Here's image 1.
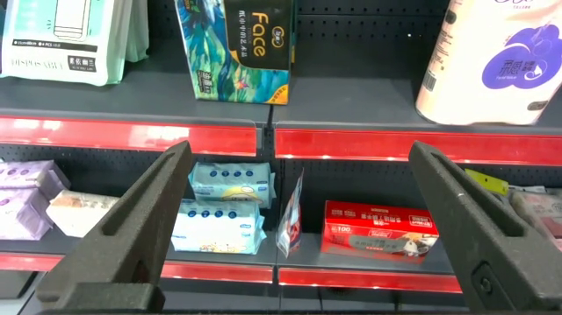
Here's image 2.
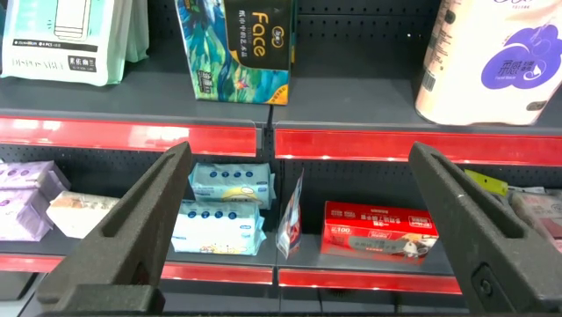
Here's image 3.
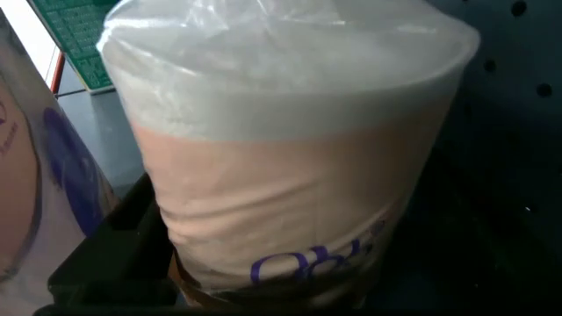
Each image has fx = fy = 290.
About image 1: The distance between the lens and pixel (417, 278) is 662 millimetres.
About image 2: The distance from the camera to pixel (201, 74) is 400 millimetres.
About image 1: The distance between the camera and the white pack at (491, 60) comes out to 328 millimetres.
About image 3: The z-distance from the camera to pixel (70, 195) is 140 millimetres.
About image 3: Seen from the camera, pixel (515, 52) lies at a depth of 130 millimetres.
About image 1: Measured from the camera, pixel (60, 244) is 734 millimetres away.
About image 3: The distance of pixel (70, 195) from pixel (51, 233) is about 26 millimetres.
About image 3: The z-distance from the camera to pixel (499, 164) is 152 millimetres.
